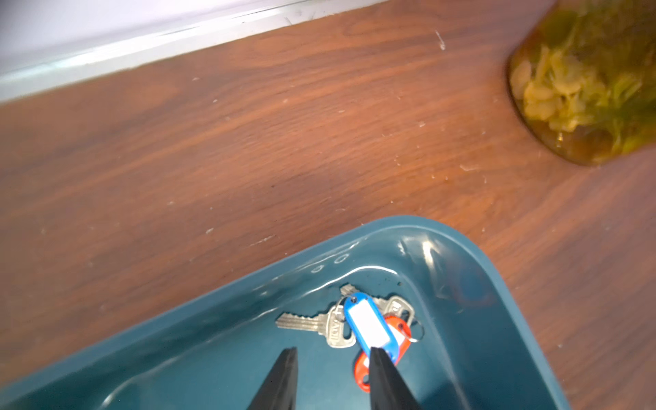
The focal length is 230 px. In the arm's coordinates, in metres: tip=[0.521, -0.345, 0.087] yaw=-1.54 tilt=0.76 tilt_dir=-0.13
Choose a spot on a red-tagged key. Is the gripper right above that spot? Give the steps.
Red-tagged key: at (399, 328)
Spot straight below the gripper: (315, 330)
Offset right in the image ≈ 0.055 m
Offset up in the image ≈ 0.001 m
Image right, in the arm's axes = (cos(yaw), sin(yaw)) = (cos(-1.54), sin(-1.54)) = (0.031, -1.000)
Image up, in the arm's axes = (-sin(yaw), cos(yaw)) = (1.000, 0.031)
Move = offset right × image right + offset up × image up = 0.055 × (0.031, -1.000) + 0.001 × (1.000, 0.031) = (0.003, -0.055) m
New position = tip + move = (0.521, -0.345) + (0.003, -0.055) = (0.524, -0.400) m
Distance to move = √(0.003² + (-0.055)²) = 0.055 m
Lined up (within 0.02 m)? 0.055 ≥ 0.02, so no
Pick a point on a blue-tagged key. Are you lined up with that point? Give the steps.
Blue-tagged key: at (370, 328)
Spot straight below the gripper: (315, 330)
Offset right in the image ≈ 0.033 m
Offset up in the image ≈ 0.002 m
Image right, in the arm's axes = (cos(yaw), sin(yaw)) = (cos(-1.54), sin(-1.54)) = (0.031, -1.000)
Image up, in the arm's axes = (-sin(yaw), cos(yaw)) = (1.000, 0.031)
Move = offset right × image right + offset up × image up = 0.033 × (0.031, -1.000) + 0.002 × (1.000, 0.031) = (0.003, -0.033) m
New position = tip + move = (0.521, -0.345) + (0.003, -0.033) = (0.524, -0.378) m
Distance to move = √(0.003² + (-0.033)²) = 0.033 m
Lined up (within 0.02 m)? 0.033 ≥ 0.02, so no
